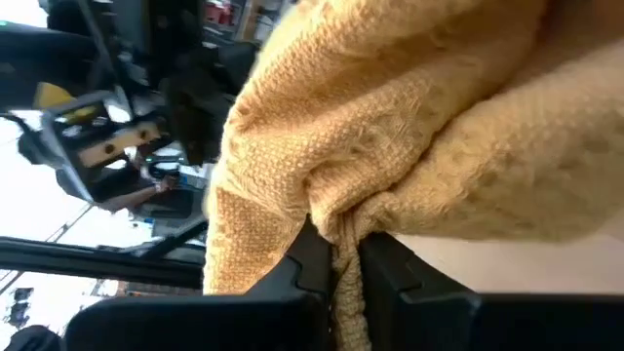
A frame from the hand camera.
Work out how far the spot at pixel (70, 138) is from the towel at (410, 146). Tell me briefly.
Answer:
roughly 19 centimeters
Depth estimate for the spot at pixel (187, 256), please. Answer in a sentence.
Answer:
That's 53 centimeters.
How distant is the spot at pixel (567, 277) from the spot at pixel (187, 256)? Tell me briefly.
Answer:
Roughly 50 centimeters.
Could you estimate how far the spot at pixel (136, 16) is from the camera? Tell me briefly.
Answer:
About 19 centimeters.
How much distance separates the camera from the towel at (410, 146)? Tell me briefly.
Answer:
Close to 9 centimeters.
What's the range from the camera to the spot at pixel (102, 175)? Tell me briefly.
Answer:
19 centimeters or so.
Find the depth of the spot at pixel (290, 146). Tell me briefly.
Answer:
About 9 centimeters.
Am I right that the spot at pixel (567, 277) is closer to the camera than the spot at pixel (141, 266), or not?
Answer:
Yes.
